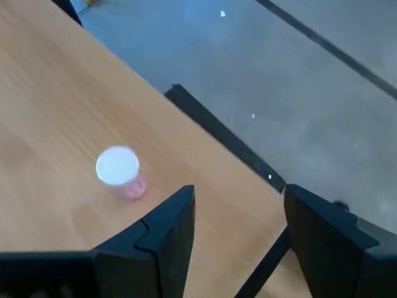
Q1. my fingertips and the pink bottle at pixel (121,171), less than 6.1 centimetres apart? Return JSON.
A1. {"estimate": false}

